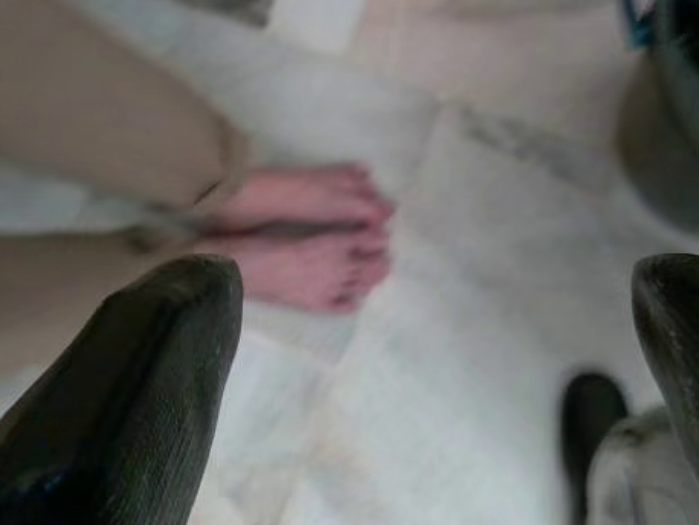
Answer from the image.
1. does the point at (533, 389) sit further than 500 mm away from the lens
yes
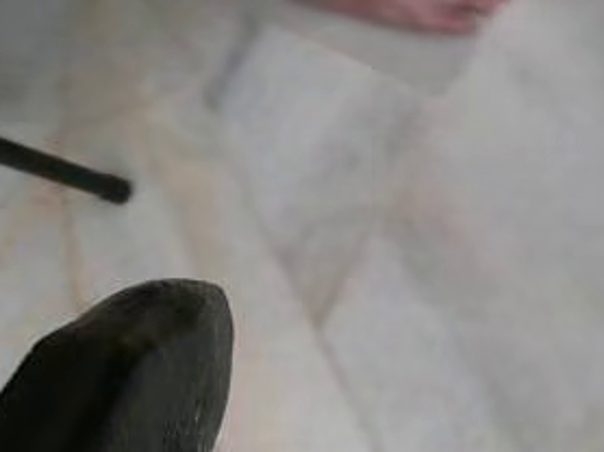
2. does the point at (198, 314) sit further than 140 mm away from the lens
no
